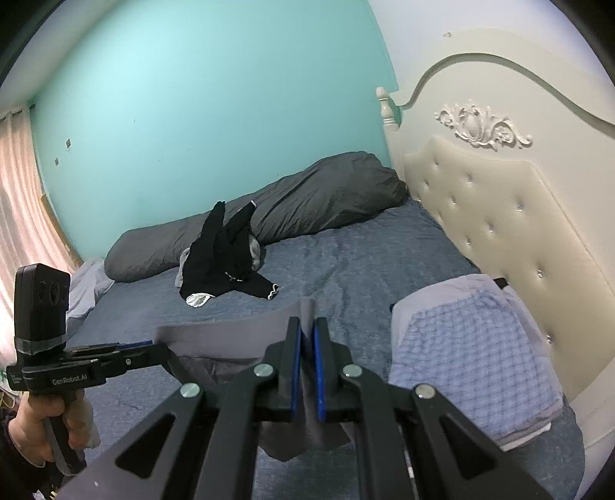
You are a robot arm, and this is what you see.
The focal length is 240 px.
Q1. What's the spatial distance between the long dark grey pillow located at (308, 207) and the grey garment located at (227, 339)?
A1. About 871 millimetres

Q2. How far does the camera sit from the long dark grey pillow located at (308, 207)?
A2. About 969 millimetres

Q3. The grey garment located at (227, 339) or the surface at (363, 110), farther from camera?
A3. The surface at (363, 110)

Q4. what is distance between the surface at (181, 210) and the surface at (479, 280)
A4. About 1450 millimetres

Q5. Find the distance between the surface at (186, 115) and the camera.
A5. About 970 millimetres

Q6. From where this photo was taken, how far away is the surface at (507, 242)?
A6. About 396 millimetres

